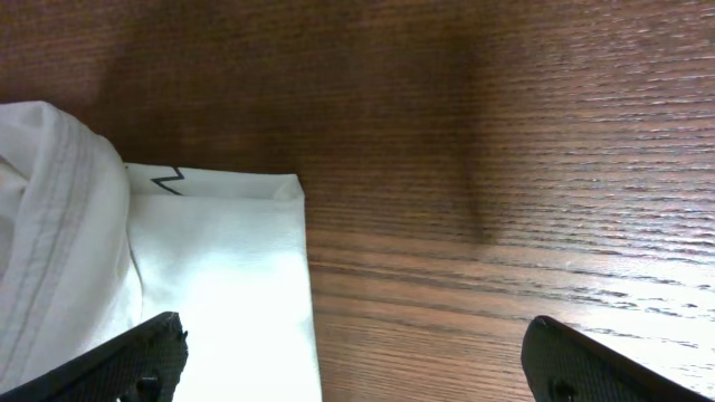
The Euclidean distance from the gripper fingertips to the white cloth at x=212, y=223 is 0.076 m.
